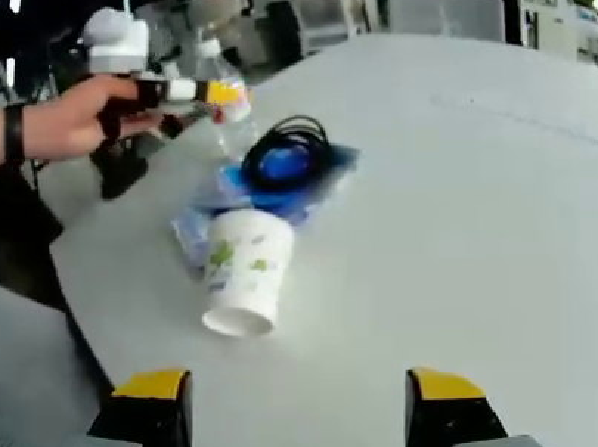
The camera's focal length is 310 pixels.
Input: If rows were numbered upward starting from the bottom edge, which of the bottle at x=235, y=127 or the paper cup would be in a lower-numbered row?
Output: the paper cup
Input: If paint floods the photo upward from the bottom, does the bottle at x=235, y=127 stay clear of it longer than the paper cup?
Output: yes
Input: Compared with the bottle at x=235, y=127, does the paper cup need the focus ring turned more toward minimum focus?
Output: yes
